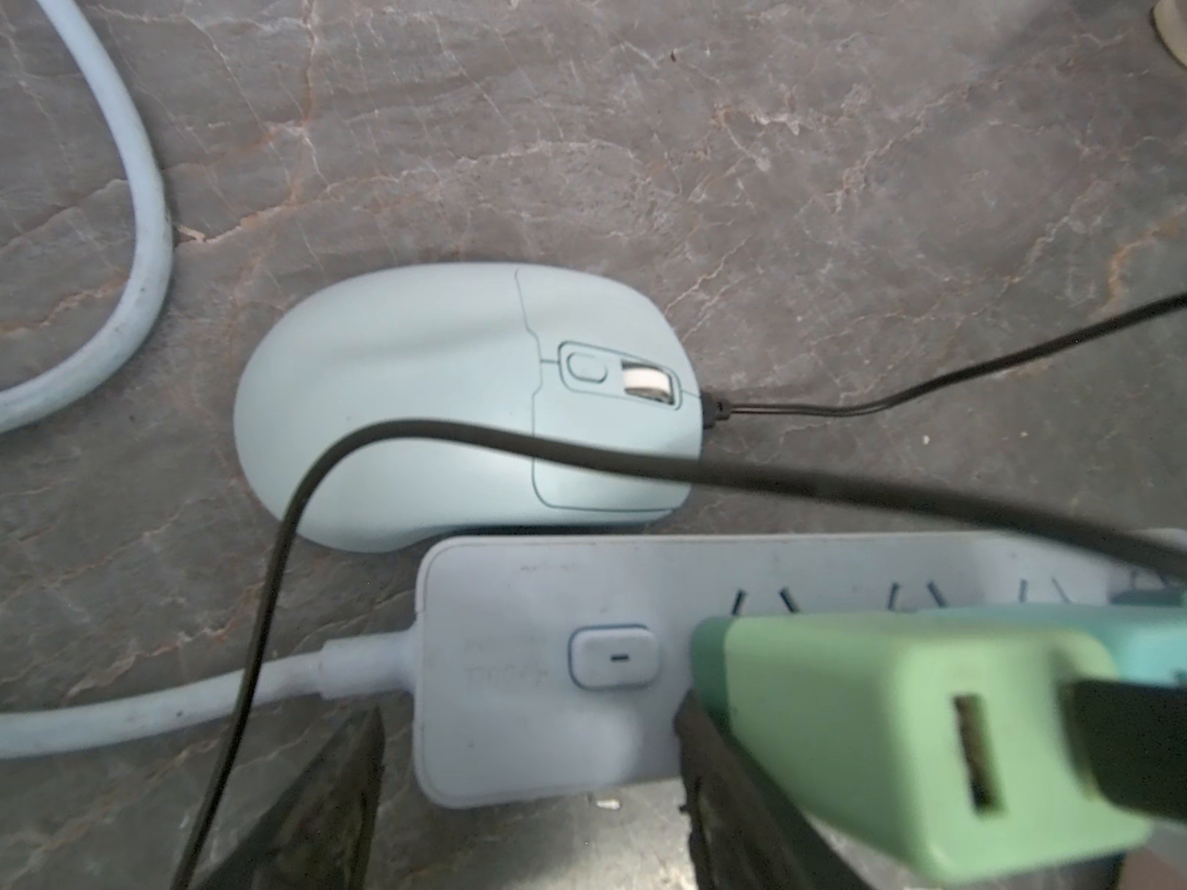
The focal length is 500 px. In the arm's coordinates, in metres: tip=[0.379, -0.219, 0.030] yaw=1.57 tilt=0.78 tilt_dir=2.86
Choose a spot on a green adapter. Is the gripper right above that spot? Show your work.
Green adapter: pixel (899, 718)
Spot straight below the gripper: (527, 730)
Error right in the image ~ 0.032 m
Error up in the image ~ 0.010 m
Image right, in the arm's axes = (cos(yaw), sin(yaw)) = (cos(1.57), sin(1.57)) = (0.001, 1.000)
Image up, in the arm's axes = (-sin(yaw), cos(yaw)) = (-1.000, 0.001)
Move = error right * image right + error up * image up = 0.032 * (0.001, 1.000) + 0.010 * (-1.000, 0.001) = (-0.010, 0.032) m
New position = tip + move = (0.379, -0.219) + (-0.010, 0.032) = (0.369, -0.187) m
Length of the move = sqrt((-0.010)**2 + 0.032**2) = 0.034 m
Lined up (within 0.02 m)? 0.034 >= 0.02, so no
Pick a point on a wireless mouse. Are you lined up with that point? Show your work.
Wireless mouse: pixel (538, 350)
Spot straight below the gripper: (527, 730)
Error right in the image ~ -0.001 m
Error up in the image ~ 0.068 m
Image right, in the arm's axes = (cos(yaw), sin(yaw)) = (cos(1.57), sin(1.57)) = (0.001, 1.000)
Image up, in the arm's axes = (-sin(yaw), cos(yaw)) = (-1.000, 0.001)
Move = error right * image right + error up * image up = -0.001 * (0.001, 1.000) + 0.068 * (-1.000, 0.001) = (-0.068, -0.001) m
New position = tip + move = (0.379, -0.219) + (-0.068, -0.001) = (0.311, -0.220) m
Length of the move = sqrt((-0.068)**2 + (-0.001)**2) = 0.068 m
Lined up (within 0.02 m)? 0.068 >= 0.02, so no
